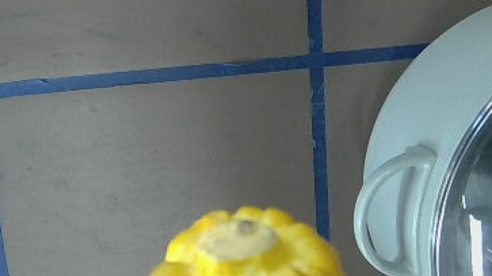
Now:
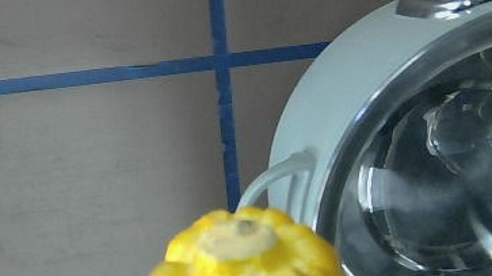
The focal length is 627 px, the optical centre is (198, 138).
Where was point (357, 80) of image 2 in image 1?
[475, 78]
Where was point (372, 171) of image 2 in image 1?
hidden
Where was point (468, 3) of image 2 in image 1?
out of view
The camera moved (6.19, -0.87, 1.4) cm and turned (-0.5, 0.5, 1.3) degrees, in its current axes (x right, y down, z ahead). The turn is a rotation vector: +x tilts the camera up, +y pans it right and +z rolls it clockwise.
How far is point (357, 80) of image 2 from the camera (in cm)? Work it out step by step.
Match in image 1: (475, 78)
Lens distortion: small
Corrected for the turn = (475, 78) rotated by (0.5, -0.5, -1.3) degrees = (467, 67)
Parallax in x = 467 - 357 = 110 px
Pixels from centre = 467 - 198 = 269 px
Depth = (focal length * move right - pixels from centre * move ahead) / parallax = (627 * 6.19 - 269 * 1.4) / 110 = (3881.13 - 376.6) / 110 = 3504.53 / 110 = 31.9 cm
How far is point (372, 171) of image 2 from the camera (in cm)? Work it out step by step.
Match in image 1: hidden, so can't triangulate
Estimated depth: about 40.7 cm
